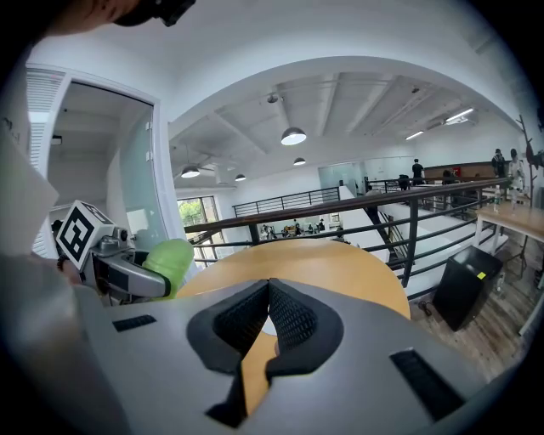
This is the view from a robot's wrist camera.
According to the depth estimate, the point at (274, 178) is 643 centimeters from the camera.
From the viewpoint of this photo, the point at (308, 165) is 600 centimeters away.
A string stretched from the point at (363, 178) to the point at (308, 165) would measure 298 centimeters.
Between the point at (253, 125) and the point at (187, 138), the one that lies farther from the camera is the point at (253, 125).
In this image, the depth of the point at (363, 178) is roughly 572 centimeters.
